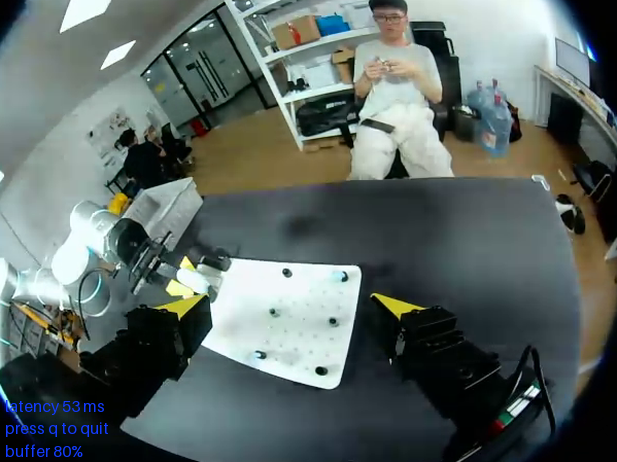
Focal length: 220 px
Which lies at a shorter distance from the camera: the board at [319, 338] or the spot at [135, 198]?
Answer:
The board at [319, 338] is closer to the camera.
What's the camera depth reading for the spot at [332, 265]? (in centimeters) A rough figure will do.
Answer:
Maybe 30 centimetres.
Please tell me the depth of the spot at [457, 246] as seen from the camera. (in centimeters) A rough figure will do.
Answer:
25 centimetres from the camera.
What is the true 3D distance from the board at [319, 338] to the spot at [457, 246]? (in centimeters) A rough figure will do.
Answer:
approx 22 centimetres
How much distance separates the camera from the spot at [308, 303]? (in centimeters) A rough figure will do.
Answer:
The depth is 27 centimetres.
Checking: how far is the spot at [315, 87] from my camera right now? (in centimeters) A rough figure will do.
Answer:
Somewhere near 151 centimetres.
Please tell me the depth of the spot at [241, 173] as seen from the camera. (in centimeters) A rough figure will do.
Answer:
219 centimetres or so.
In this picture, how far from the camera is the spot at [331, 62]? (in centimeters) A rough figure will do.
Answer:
Approximately 129 centimetres.
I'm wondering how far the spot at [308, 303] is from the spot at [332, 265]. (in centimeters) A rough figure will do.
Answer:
~6 centimetres
